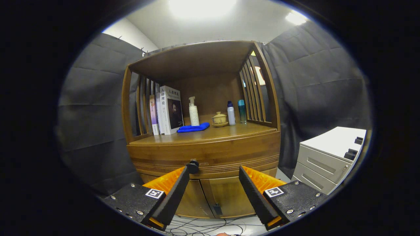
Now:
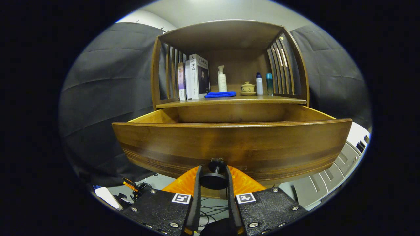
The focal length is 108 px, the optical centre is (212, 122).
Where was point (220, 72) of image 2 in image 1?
[191, 104]
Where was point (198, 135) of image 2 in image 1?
hidden
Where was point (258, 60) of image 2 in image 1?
[231, 85]
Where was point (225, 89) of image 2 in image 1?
[197, 122]
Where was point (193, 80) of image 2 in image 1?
[164, 115]
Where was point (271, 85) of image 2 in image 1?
[243, 112]
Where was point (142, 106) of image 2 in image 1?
[121, 135]
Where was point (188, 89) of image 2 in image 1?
[160, 125]
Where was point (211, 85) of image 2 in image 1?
[184, 117]
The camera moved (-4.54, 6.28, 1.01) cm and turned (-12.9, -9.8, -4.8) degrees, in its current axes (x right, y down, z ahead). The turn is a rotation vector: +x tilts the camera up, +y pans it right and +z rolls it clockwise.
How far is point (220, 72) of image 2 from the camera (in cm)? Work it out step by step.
In image 1: (191, 104)
Lens distortion: too large to triangulate
Depth ≈ 50.8 cm
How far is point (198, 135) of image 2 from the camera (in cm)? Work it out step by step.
In image 1: hidden, so can't triangulate
Depth ≈ 13.3 cm
